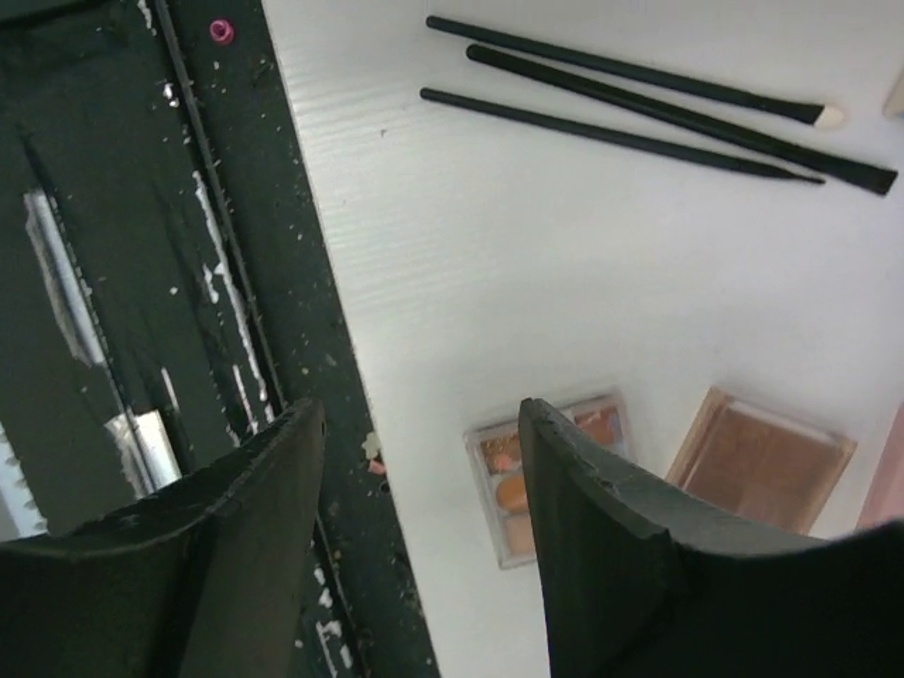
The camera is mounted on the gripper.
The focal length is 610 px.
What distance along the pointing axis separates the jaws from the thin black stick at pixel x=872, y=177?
12.3 cm in the pointing direction.
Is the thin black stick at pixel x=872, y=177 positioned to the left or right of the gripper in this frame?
Looks like right.
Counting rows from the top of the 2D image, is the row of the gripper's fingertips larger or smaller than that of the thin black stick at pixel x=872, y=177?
The row number is larger for the gripper's fingertips.
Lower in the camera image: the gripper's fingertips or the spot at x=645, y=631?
The spot at x=645, y=631 is lower in the camera image.
